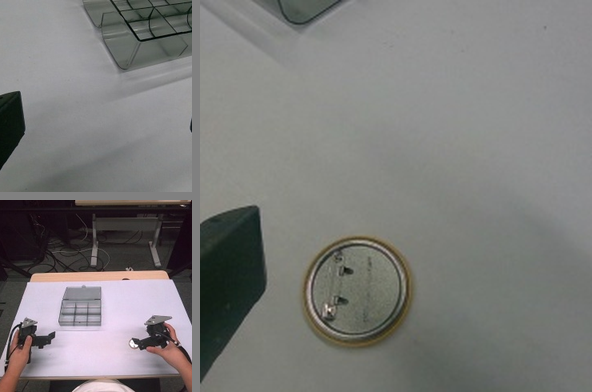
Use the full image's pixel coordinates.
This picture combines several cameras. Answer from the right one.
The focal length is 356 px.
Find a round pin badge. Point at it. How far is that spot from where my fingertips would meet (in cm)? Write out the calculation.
Where the fingertips would meet: pixel (428, 216), depth ≈ 11.2 cm
Round pin badge: pixel (356, 293), depth ≈ 14.6 cm
Ahead = object depth - fingertip depth = 14.6 - 11.2 = 3.4 cm
Right of the fingertips ≈ -2.7 cm
Down from the fingertips ≈ 3.4 cm
Straight-line distance = sqrt(ahead^2 + right^2 + down^2) = sqrt(3.4^2 + (-2.7)^2 + 3.4^2) = 5.5 cm
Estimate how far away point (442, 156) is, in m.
0.18
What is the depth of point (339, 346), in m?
0.14
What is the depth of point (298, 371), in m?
0.13
